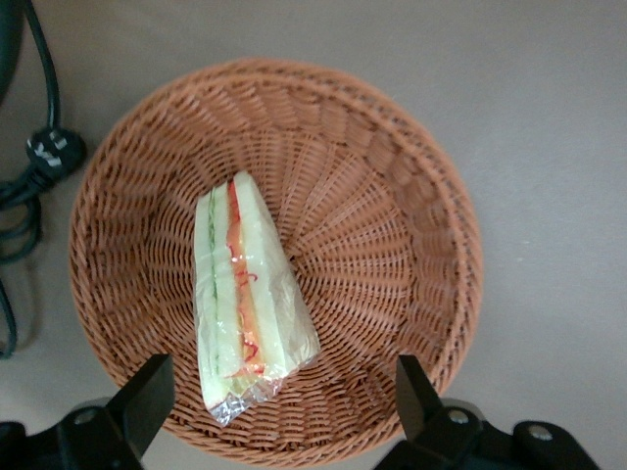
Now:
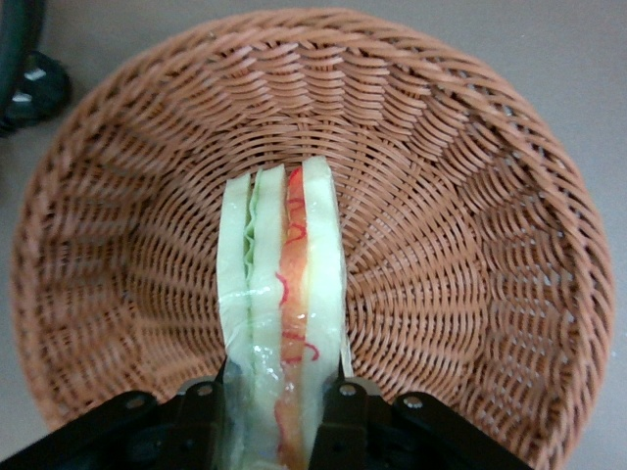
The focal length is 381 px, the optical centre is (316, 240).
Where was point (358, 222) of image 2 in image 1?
[298, 198]
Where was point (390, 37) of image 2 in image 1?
[280, 69]
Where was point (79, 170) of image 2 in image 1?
[101, 200]
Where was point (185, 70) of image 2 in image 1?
[156, 119]
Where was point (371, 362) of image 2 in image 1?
[332, 299]
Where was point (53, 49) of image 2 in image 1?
[69, 124]
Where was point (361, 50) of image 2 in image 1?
[263, 81]
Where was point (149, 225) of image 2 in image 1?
[156, 232]
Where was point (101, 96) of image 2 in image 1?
[106, 147]
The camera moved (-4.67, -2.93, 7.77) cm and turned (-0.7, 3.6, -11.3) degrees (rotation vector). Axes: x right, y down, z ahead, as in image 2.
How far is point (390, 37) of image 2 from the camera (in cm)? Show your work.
In image 1: (280, 69)
Lens distortion: small
With the camera's turn undone = (280, 69) rotated by (0.7, -3.6, 11.3) degrees = (291, 56)
Disparity in x = 291 − 390 = -99 px
Pixels from centre = 291 − 316 = -25 px
Depth = (focal length × move right − pixels from centre × move ahead) / disparity = (381 × (-4.67) − (-25) × 7.77) / (-99) = (-1779.27 − (-194.25)) / (-99) = -1585.02 / (-99) = 16.0 cm
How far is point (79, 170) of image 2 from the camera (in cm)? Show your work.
In image 1: (101, 200)
Lens distortion: small
With the camera's turn undone = (101, 200) rotated by (0.7, -3.6, 11.3) degrees = (81, 148)
Disparity in y = 148 − 170 = -22 px
Pixels from centre = 148 − 240 = -92 px
Depth = (focal length × move down − pixels from centre × move ahead) / disparity = (381 × (-2.93) − (-92) × 7.77) / (-22) = (-1116.33 − (-714.84)) / (-22) = -401.49 / (-22) = 18.2 cm
